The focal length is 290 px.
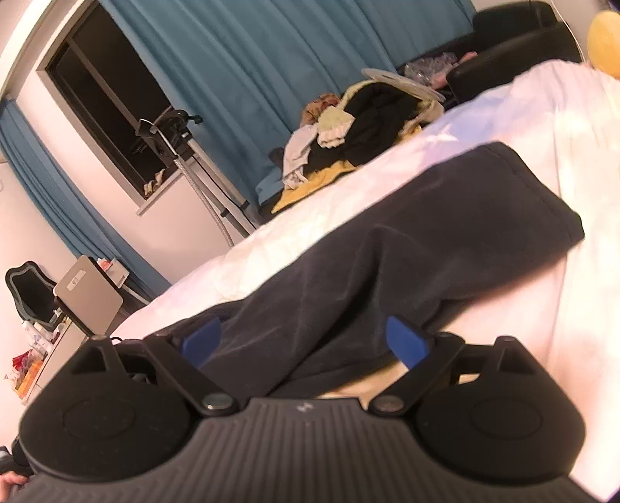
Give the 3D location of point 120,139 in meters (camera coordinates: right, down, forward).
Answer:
(-1.207, -0.730, 1.509)

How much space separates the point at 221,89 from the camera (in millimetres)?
1263

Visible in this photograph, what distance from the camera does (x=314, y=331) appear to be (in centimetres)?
25.2

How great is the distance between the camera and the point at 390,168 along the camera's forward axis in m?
0.462

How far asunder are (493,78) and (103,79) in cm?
203.6

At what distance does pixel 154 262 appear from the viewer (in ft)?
6.183

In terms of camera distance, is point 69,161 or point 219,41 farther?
point 69,161

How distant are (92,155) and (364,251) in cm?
196.1

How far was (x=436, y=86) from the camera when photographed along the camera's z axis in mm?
1013

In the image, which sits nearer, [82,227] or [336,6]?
[336,6]

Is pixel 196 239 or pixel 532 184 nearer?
pixel 532 184

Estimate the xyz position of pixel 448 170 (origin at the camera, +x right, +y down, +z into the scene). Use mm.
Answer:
(172, -96, 308)

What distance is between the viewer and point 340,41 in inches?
45.54

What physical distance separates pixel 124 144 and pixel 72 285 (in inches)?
39.66

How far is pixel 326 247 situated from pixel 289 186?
887 millimetres

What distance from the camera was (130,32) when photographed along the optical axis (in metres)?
0.969

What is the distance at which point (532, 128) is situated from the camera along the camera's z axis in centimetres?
30.1
